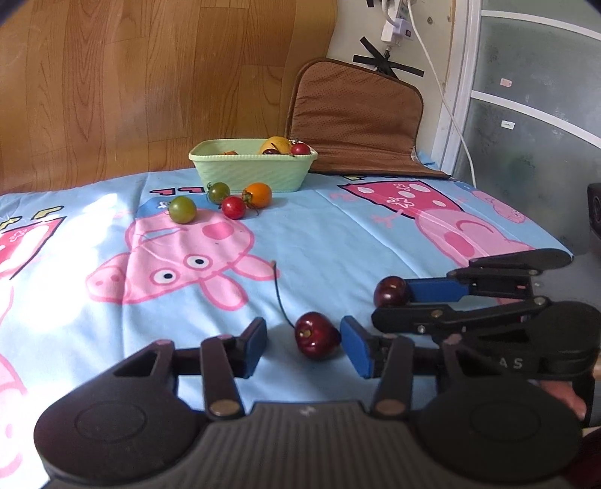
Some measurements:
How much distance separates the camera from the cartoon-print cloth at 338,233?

28.3 cm

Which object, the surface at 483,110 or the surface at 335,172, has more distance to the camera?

The surface at 483,110

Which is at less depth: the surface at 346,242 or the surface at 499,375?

The surface at 499,375

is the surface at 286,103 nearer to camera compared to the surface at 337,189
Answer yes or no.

No

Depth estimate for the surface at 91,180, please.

38.4 cm

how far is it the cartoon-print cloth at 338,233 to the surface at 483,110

65.8 cm

